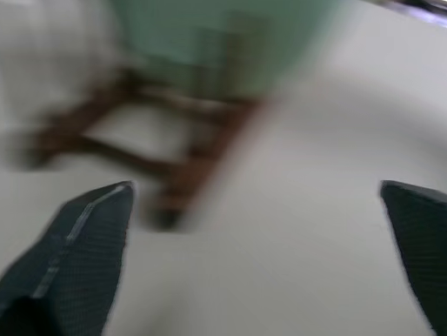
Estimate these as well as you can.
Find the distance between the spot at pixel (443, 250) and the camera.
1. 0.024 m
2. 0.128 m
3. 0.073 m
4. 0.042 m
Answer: 3. 0.073 m
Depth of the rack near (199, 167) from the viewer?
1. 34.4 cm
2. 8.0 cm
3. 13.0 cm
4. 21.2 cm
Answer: 4. 21.2 cm
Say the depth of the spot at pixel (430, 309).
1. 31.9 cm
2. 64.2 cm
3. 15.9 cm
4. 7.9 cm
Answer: 4. 7.9 cm
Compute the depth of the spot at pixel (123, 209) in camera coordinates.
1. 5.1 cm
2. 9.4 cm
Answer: 2. 9.4 cm
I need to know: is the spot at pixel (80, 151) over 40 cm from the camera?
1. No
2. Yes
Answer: 1. No
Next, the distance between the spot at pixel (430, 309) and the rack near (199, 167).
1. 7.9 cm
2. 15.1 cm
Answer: 2. 15.1 cm
